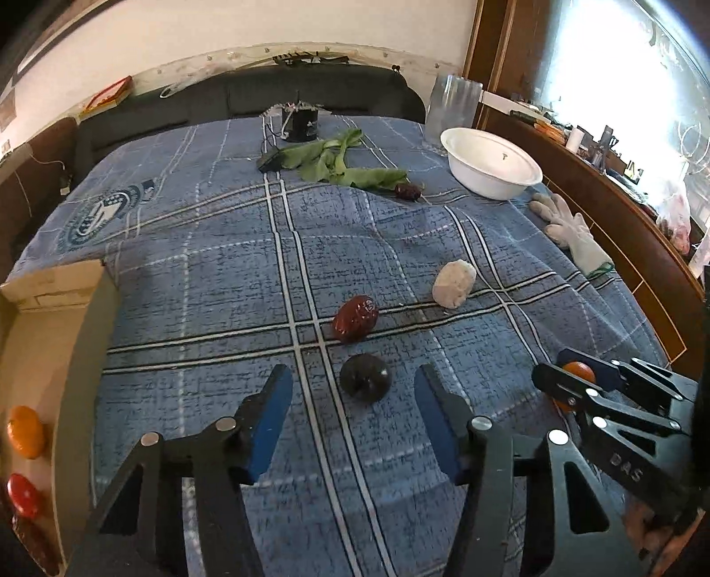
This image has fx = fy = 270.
If you measured from the camera, would pixel <549, 341> or pixel <487, 198> be closer? -> pixel <549, 341>
How far is pixel <380, 104> beyond pixel <358, 529> as seen from the camera, in cm? Number only. -> 90.5
Which of the two, pixel <252, 431> or pixel <291, 385>, is further from the camera? -> pixel <291, 385>
camera to pixel <149, 390> distance pls
In cm, please. Number only. -> 11.6
Calculate the distance from pixel <549, 341> to pixel <291, 385>. In cm, please. Number only. -> 18.9
So how far is pixel <380, 104> from pixel <358, 529>, in cm? Number only. -> 133.1
